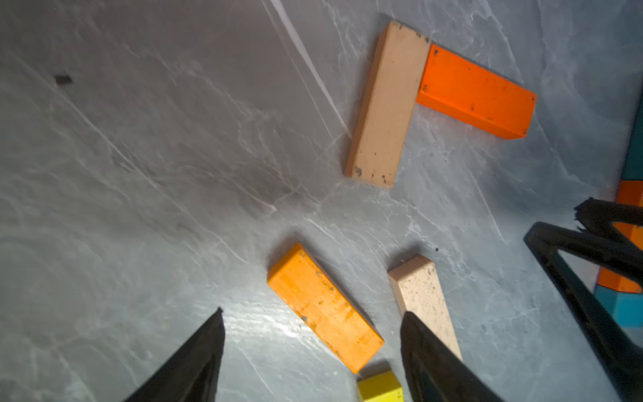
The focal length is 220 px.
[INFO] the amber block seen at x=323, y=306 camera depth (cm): 14
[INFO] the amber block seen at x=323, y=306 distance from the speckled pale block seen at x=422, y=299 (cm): 7
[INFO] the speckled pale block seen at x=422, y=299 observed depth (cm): 15
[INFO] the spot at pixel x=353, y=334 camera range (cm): 15
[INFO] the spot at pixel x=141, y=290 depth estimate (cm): 13
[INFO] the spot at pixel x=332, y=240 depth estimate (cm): 15
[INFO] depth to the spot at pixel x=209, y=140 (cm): 13
